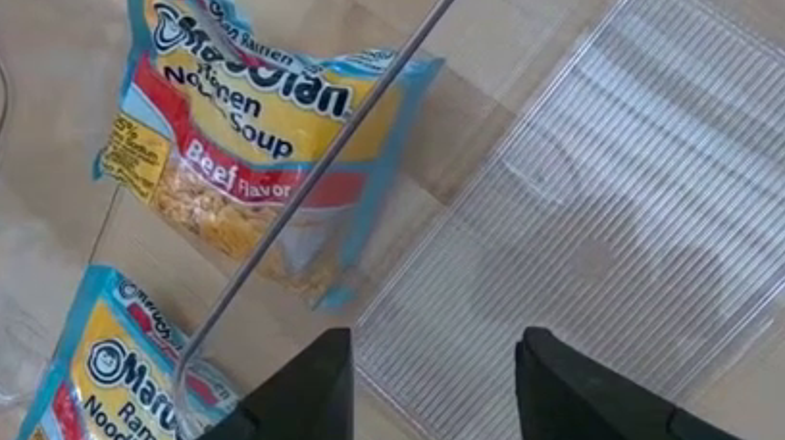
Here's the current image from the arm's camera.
Prompt: Horizontal and vertical move so the jaws point at the blue-edged maruchan packet @ 104,427 in centimeters?
Response: 14 cm left, 11 cm down

Prompt: Forward distance along the gripper's pointing direction, fingertips to the blue-edged maruchan packet @ 104,427 in centimeters?
Response: About 14 cm

